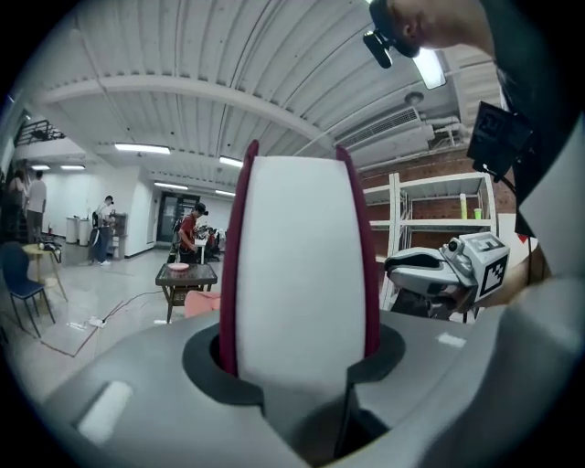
Depth of point (292, 112) from the viewer?
About 161 cm
From the camera, how far is point (199, 283)?
About 119 cm
From the camera, how far is point (220, 226)?
About 509 cm
Estimate how far point (175, 271) lies from point (199, 283) in the physical scene.
About 34 cm
How far back from the lens is point (332, 125)?
About 178 cm
